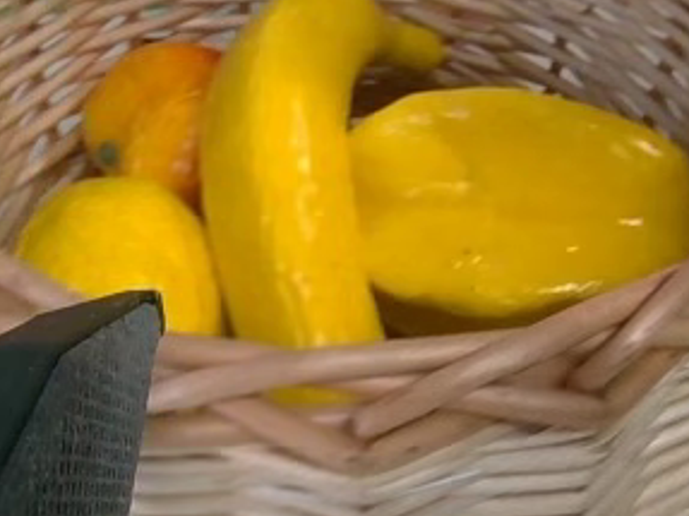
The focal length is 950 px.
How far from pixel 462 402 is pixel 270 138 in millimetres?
103

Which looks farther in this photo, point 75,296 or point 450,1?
point 450,1

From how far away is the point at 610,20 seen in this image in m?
0.25

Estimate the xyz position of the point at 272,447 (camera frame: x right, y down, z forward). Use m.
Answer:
(-0.010, 0.025, 0.127)

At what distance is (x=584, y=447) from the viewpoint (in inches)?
5.30

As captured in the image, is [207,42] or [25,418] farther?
[207,42]

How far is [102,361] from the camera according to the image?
0.285 ft

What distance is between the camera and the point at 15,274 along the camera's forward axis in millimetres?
136

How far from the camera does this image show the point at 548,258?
20.4 cm

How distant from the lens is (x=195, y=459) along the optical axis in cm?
13.1

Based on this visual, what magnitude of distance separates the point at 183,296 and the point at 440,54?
120mm

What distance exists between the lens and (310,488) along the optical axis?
13.0 centimetres

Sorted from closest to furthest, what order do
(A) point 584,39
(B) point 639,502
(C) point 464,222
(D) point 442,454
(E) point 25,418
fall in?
(E) point 25,418, (D) point 442,454, (B) point 639,502, (C) point 464,222, (A) point 584,39

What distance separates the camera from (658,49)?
24.0 cm

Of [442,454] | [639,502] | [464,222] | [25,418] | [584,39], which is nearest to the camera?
[25,418]

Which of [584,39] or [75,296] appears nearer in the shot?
[75,296]

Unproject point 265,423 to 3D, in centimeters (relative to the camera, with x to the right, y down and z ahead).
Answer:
(-1.0, 2.2, 12.4)

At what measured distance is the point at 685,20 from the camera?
0.23 m

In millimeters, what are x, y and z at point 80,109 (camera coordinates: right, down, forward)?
(-73, -41, 265)

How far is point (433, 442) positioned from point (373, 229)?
0.312 feet

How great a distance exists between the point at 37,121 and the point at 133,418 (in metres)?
0.17

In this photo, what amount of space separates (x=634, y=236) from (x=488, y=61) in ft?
0.30

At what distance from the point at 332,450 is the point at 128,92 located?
16.1cm
